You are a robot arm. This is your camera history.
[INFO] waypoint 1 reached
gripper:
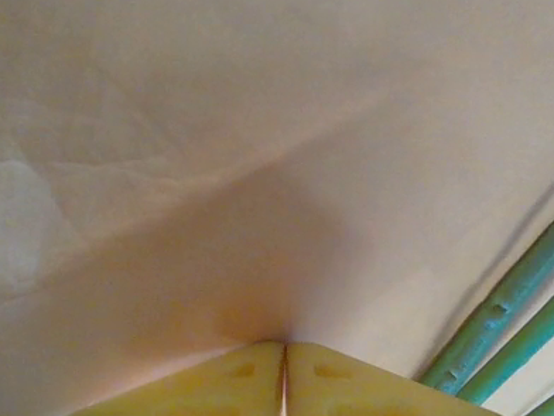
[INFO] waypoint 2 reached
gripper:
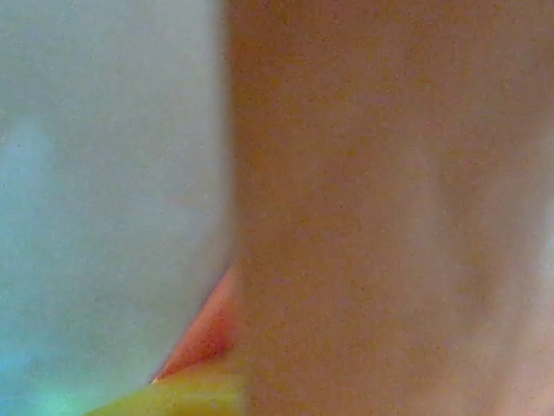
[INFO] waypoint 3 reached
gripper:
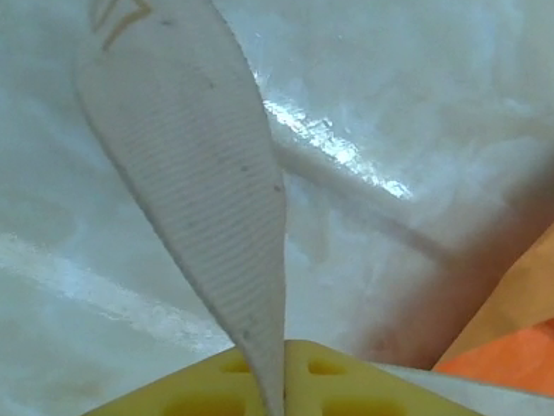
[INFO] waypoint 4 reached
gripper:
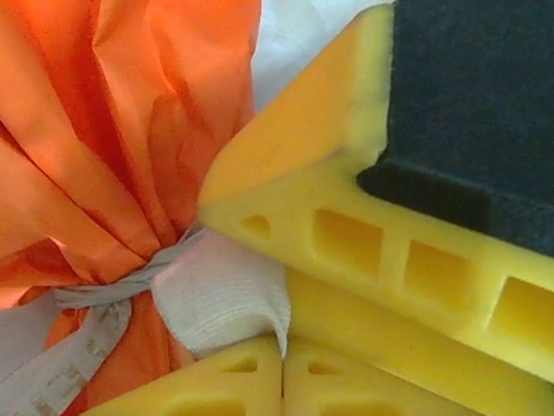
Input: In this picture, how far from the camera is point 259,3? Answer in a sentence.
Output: The depth of point 259,3 is 6.0 inches.
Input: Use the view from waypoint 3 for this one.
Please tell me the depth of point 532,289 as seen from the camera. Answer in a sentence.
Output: Judging by eye, point 532,289 is 8.1 inches from the camera.
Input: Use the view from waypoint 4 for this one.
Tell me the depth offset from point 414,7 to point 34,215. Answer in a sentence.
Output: Along the optical axis, point 34,215 is offset behind point 414,7 by 1.2 inches.
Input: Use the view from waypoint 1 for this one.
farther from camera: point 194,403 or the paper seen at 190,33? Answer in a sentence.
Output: Checking point 194,403 against the paper seen at 190,33, the farther from the camera turns out to be point 194,403.
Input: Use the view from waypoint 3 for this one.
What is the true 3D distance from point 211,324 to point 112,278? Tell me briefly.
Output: Straight-line distance, point 211,324 to point 112,278: 1.6 inches.
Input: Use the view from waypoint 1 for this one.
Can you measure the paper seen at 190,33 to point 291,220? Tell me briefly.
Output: Straight-line distance, the paper seen at 190,33 to point 291,220: 1.2 inches.
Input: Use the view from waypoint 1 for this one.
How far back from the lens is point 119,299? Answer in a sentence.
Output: From where the picture was taken, point 119,299 is about 2.9 inches away.
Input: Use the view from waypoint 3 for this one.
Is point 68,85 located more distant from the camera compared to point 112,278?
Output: no
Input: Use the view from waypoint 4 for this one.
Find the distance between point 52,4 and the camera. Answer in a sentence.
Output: Relative to the camera, point 52,4 sits at a depth of 4.3 inches.
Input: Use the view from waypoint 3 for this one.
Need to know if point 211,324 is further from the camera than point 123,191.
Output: yes
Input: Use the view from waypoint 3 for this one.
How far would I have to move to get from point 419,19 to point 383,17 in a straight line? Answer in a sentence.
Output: The Euclidean distance from point 419,19 to point 383,17 measures 0.5 inches.
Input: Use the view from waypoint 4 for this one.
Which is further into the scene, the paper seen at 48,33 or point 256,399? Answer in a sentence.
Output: Depth comparison of the paper seen at 48,33 and point 256,399: the farther is the paper seen at 48,33.
